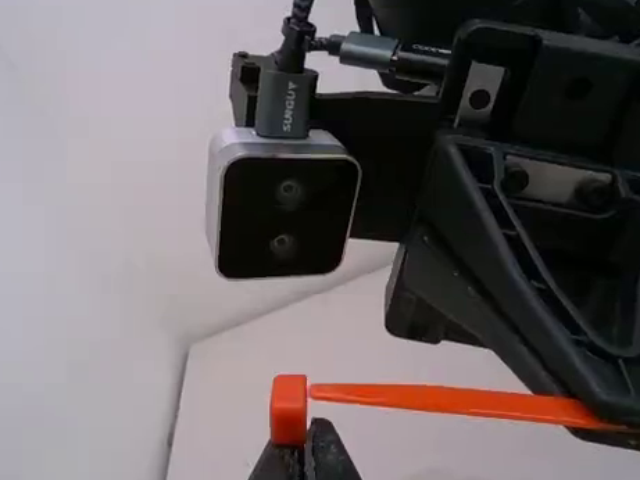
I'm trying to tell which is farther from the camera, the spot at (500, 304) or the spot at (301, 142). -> The spot at (301, 142)
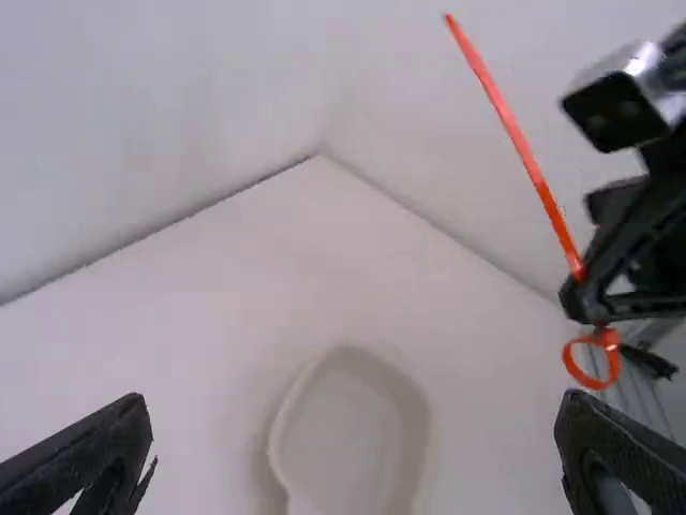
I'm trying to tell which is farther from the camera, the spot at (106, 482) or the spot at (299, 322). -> The spot at (299, 322)
